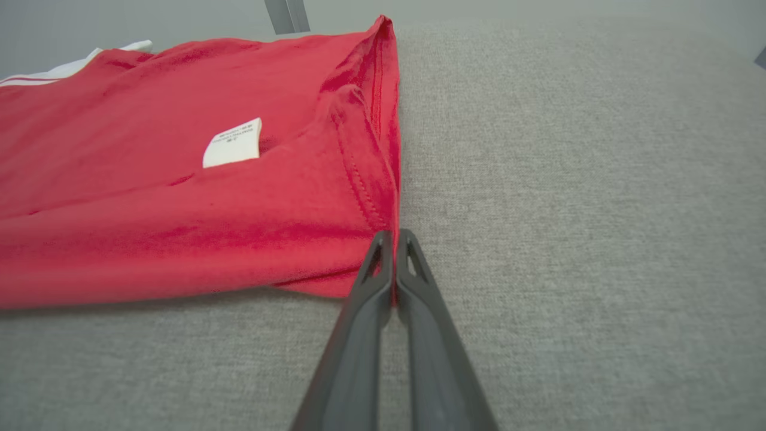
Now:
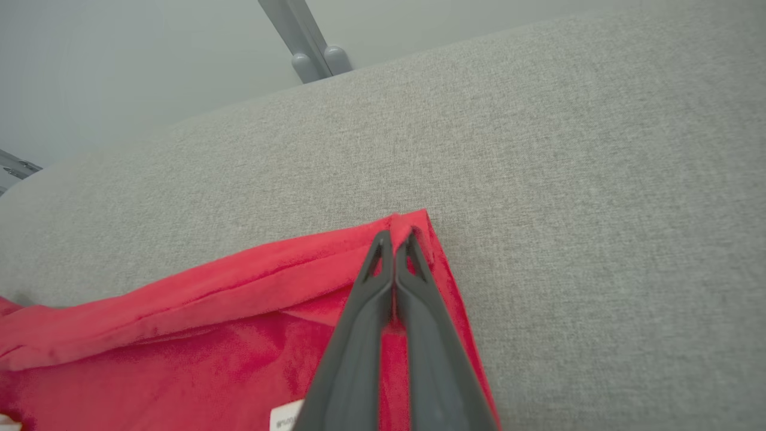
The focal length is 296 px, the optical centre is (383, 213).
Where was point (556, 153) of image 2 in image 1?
[487, 55]
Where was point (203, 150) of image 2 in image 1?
hidden
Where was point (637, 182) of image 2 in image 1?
[540, 69]
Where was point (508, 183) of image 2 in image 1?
[452, 65]
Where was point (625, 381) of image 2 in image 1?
[527, 152]
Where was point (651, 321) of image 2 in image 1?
[546, 126]
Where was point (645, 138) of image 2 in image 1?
[548, 53]
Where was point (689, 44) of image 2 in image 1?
[582, 21]
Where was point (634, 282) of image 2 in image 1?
[535, 109]
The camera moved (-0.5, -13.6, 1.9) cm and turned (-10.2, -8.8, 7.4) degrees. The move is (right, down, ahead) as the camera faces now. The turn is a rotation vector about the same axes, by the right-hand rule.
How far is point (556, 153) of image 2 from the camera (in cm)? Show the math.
Same point in image 1: (487, 55)
Lens distortion: small
Without the rotation = (487, 55) rotated by (10.2, 8.8, -7.4) degrees = (530, -54)
Parallax in y = -54 - 153 = -207 px
Pixels from centre = -54 - 213 = -267 px
Depth = (focal length * move down - pixels from centre * move ahead) / parallax = (296 * (-13.6) - (-267) * 1.9) / (-207) = (-4025.6 - (-507.3)) / (-207) = -3518.3 / (-207) = 17.0 cm
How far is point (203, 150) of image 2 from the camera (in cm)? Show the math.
Same point in image 1: hidden, so can't triangulate
Depth by eye ≈ 26.9 cm
